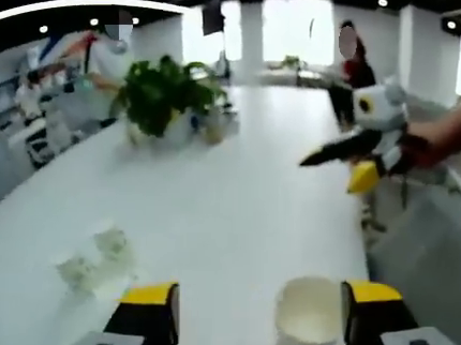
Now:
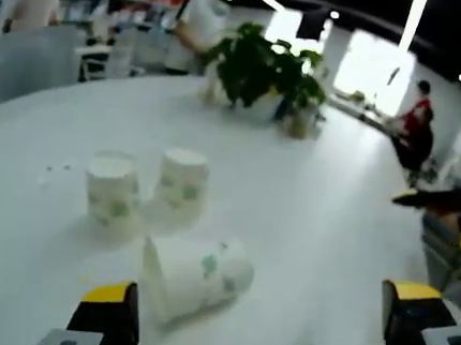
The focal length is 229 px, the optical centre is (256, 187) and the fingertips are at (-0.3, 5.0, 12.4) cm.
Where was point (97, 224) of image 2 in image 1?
[73, 292]
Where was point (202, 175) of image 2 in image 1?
[118, 233]
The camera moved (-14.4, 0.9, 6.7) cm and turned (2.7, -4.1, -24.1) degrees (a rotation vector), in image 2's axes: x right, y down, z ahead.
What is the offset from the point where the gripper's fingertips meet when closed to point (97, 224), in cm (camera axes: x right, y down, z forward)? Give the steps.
Match in image 1: (73, 292)
Lens distortion: too large to triangulate
Estimated depth ≈ 19.4 cm
Right of the camera ≈ -16.6 cm
Down from the camera ≈ 3.9 cm
Offset = (right, down, depth) − fingertips = (-16.6, 3.9, 19.4) − (-0.3, 5.0, 12.4) = (-16.3, -1.1, 7.0) cm
Is that point where the fingertips would close? no
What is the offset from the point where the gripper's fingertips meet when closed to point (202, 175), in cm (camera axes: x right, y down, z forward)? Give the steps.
Match in image 1: (118, 233)
Lens distortion: too large to triangulate
Estimated depth ≈ 24.6 cm
Right of the camera = (x − centre x) × depth / focal length = (202 − 256) × 24.6 / 229 = -5.8 cm
Down from the camera = (y − centre y) × depth / focal length = (175 − 187) × 24.6 / 229 = -1.3 cm
Offset = (right, down, depth) − fingertips = (-5.8, -1.3, 24.6) − (-0.3, 5.0, 12.4) = (-5.5, -6.3, 12.2) cm
Is that point where the fingertips would close? no
